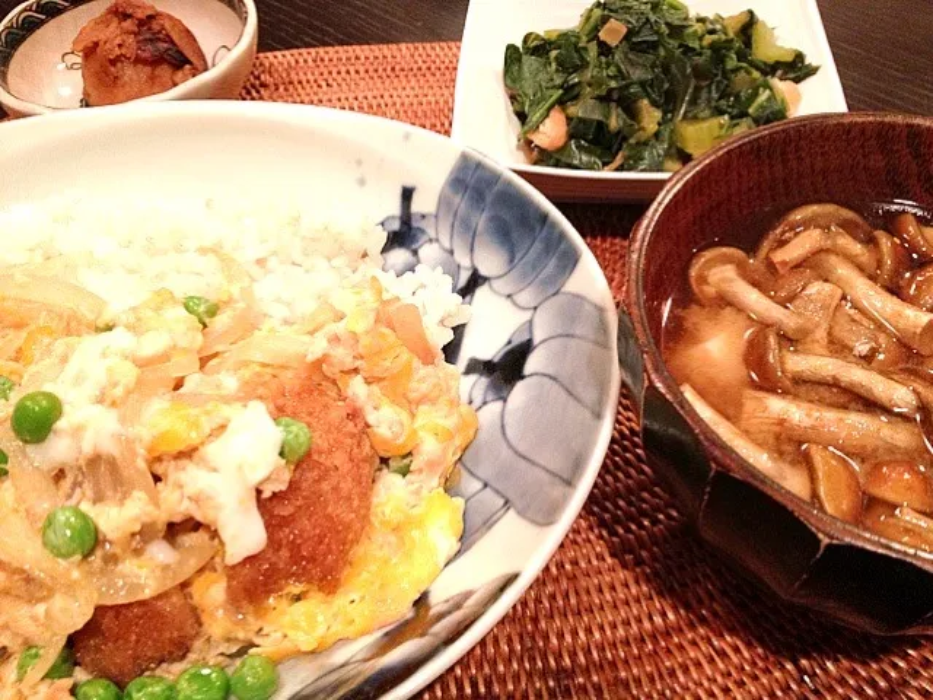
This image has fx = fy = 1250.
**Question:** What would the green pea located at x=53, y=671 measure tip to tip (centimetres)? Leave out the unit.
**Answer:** 1.1

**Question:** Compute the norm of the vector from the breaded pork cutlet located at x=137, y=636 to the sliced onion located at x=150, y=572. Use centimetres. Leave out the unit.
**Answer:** 1.4

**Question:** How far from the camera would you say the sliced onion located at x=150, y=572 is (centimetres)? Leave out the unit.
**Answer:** 24.1

